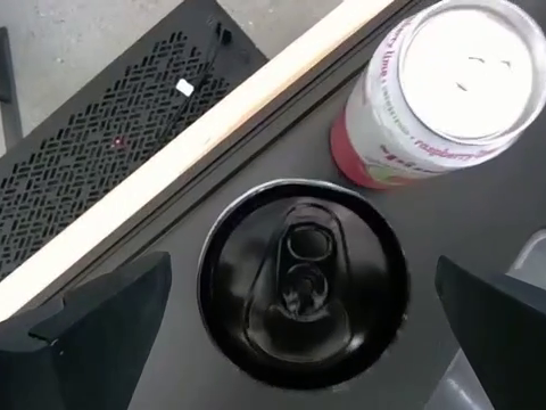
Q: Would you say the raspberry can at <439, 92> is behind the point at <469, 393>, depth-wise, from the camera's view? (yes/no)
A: No
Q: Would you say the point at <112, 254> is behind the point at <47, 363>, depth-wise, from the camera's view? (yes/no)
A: Yes
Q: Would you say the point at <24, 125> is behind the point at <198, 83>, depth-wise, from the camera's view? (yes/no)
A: Yes
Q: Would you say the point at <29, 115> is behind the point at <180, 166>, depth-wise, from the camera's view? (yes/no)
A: Yes
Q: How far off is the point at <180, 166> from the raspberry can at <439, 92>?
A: 6.1 inches
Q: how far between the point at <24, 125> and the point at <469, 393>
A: 49.9 inches
